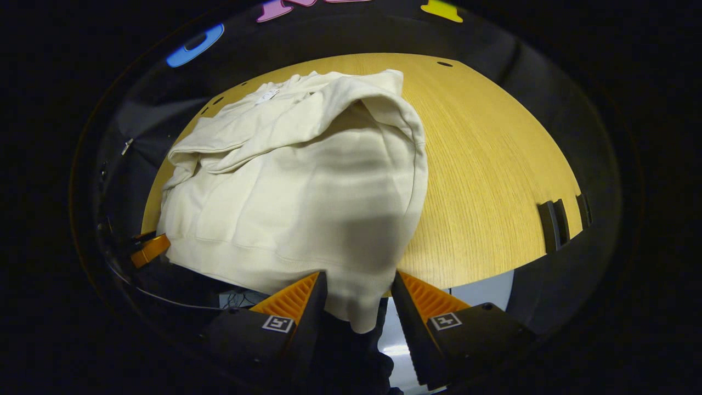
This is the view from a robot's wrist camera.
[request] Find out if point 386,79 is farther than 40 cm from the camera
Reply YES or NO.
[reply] NO
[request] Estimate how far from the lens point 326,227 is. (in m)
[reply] 0.154 m
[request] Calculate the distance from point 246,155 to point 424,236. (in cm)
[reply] 23.6 cm
